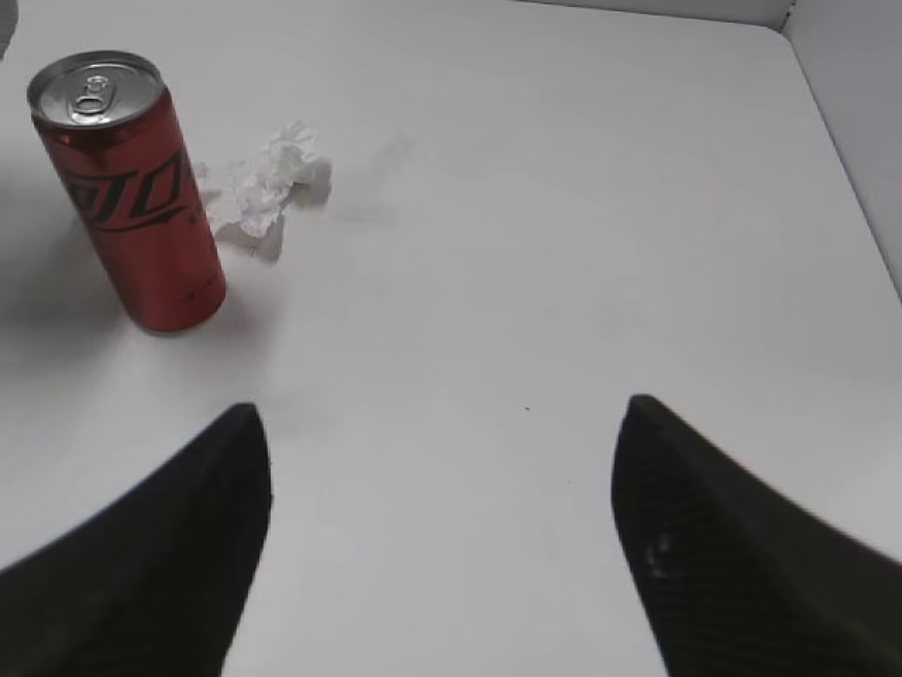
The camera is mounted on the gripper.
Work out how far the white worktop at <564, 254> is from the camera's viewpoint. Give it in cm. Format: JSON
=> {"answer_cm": 44}
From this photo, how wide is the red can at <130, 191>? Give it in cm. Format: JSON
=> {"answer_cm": 5}
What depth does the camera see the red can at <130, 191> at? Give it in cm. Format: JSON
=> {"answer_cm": 30}
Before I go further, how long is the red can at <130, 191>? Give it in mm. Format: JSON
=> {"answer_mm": 144}
